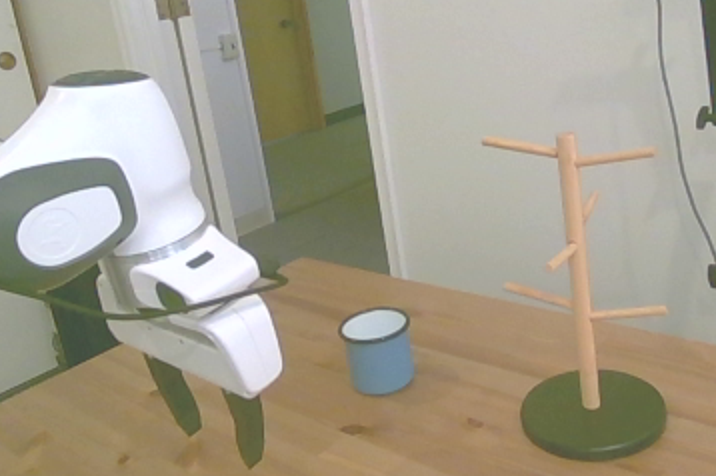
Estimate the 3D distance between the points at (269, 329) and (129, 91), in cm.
20.6
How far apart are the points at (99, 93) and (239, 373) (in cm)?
22.9
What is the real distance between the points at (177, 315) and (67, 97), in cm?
18.0
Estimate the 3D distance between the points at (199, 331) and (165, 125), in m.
0.16
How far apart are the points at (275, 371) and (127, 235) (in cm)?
15.7
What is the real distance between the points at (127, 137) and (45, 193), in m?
0.07
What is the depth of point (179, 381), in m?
0.72
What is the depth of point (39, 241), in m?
0.51
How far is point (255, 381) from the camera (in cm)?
60.3
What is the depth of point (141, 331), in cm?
68.1
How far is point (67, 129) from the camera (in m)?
0.54
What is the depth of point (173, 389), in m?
0.71
